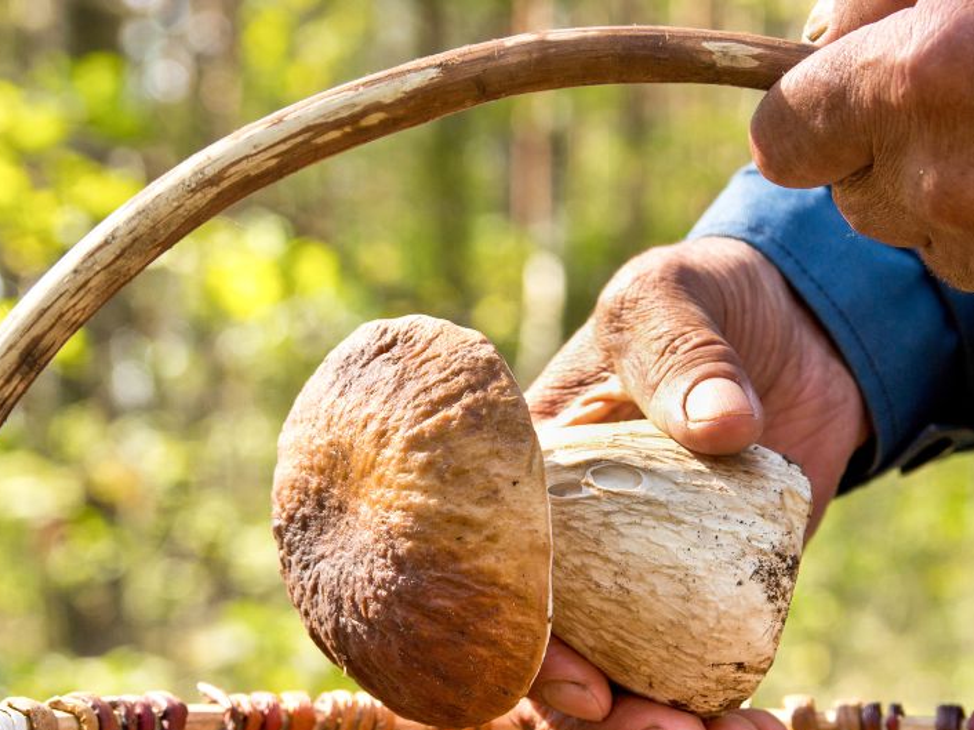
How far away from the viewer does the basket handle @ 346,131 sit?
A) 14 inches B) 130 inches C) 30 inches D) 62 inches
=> A
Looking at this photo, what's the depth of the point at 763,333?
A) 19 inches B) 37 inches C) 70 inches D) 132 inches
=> A
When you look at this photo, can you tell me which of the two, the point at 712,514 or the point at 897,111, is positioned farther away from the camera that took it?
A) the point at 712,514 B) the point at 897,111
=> A
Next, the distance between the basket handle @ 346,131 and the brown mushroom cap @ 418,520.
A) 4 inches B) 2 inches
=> A
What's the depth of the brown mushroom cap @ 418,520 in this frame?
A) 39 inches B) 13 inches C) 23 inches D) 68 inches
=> B
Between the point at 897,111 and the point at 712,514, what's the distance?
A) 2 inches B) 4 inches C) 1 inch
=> B
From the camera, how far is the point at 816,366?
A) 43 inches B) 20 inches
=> B
